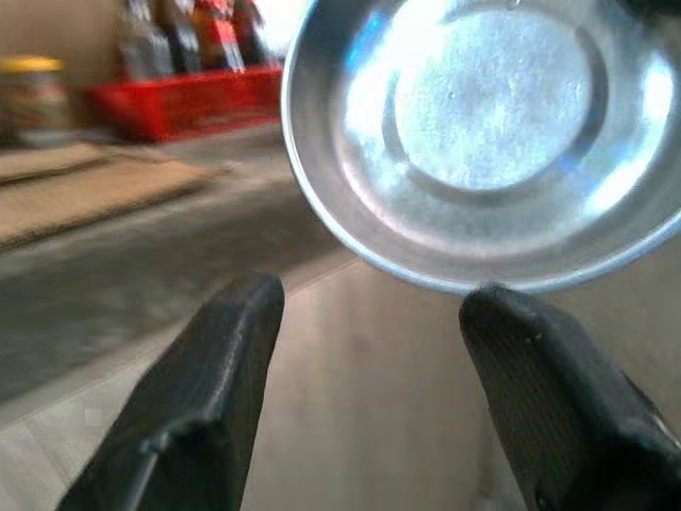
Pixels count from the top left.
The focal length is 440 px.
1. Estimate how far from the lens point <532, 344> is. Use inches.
2.8 inches
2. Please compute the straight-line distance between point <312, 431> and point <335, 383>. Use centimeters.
5.1 centimeters
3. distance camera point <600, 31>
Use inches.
6.2 inches
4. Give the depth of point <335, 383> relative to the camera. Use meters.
0.415 meters
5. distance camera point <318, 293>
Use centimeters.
36.2 centimeters
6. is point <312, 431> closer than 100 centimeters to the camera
Yes
